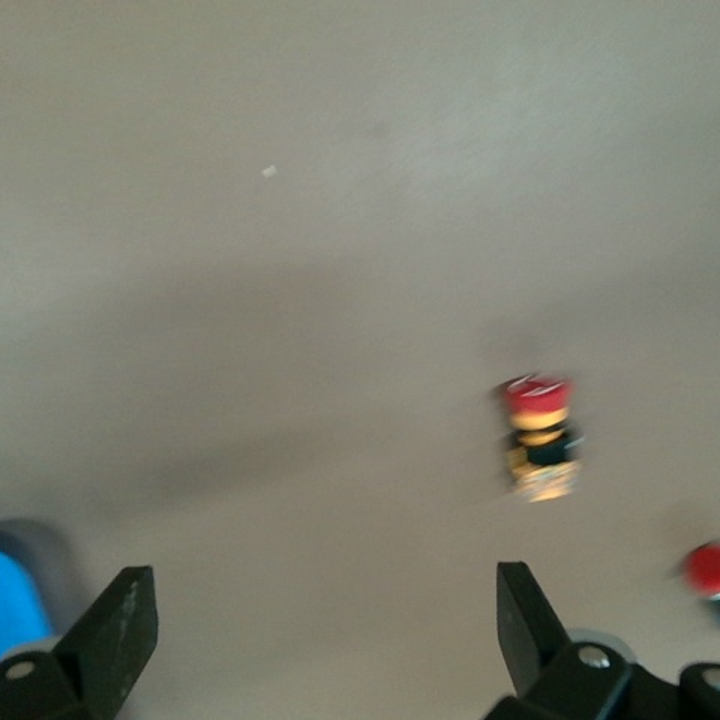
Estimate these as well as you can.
What is the distance that the fingertips are from the orange collar @ x=540, y=435? (Unit: mm) No need to be exact.
~243 mm.
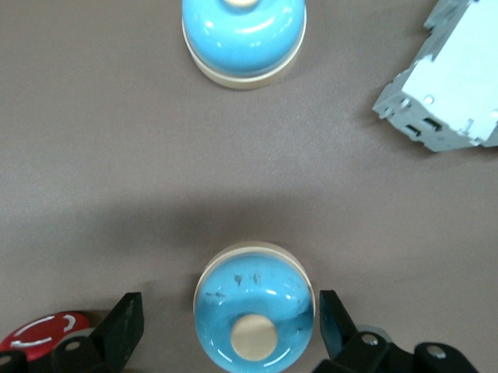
What is the distance that the fingertips are from the blue bell? (Unit: mm) No need to be exact.
~34 mm.
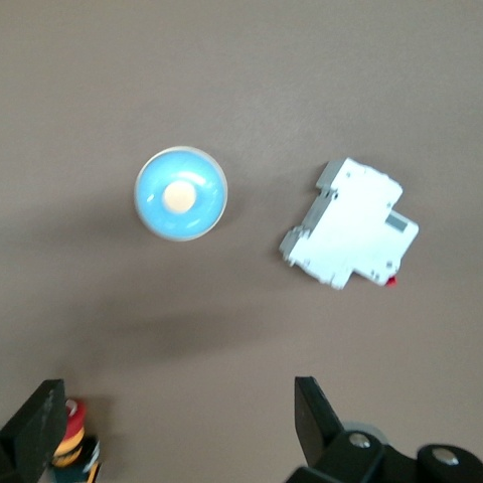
What is the distance that the fingertips are from the loose bell @ x=180, y=195? (Unit: mm) No need to be exact.
~117 mm.
